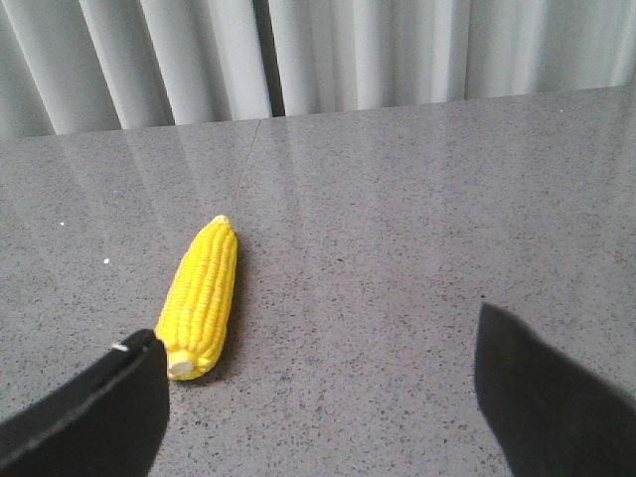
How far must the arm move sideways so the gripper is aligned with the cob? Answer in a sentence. I'd say 8.9 cm left.
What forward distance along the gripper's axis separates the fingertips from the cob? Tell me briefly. 19.0 cm.
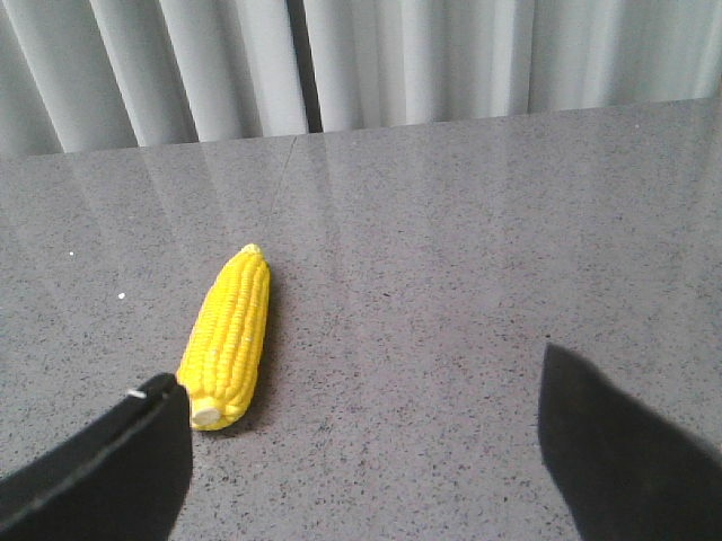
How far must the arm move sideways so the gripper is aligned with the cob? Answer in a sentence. I'd say 8.8 cm left.
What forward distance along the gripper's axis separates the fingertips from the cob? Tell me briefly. 19.5 cm.
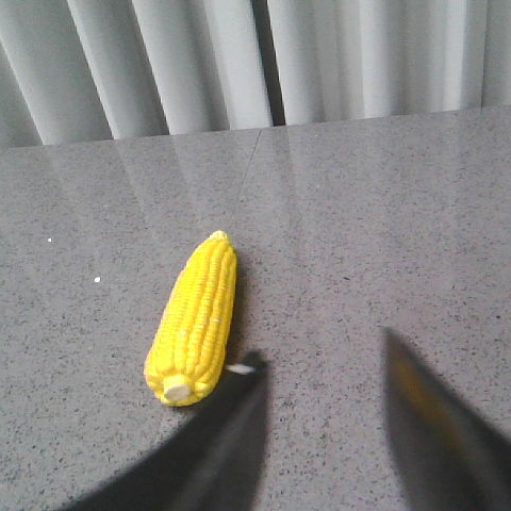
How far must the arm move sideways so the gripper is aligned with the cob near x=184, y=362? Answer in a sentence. I'd say 8.9 cm left.
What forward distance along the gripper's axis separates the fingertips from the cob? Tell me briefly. 18.5 cm.
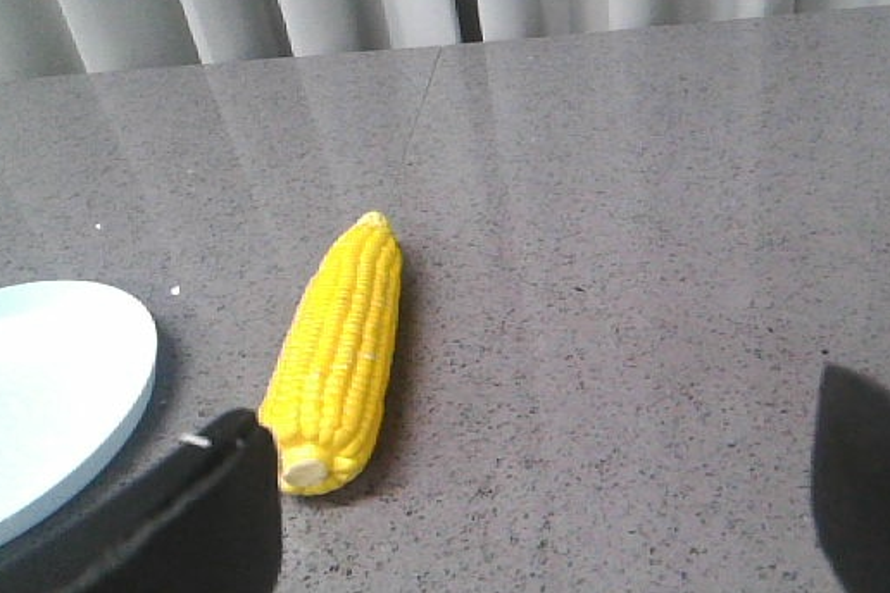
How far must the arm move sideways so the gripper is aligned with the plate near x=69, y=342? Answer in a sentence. I'd say 24.9 cm left.
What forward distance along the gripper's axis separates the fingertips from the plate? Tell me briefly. 30.2 cm.
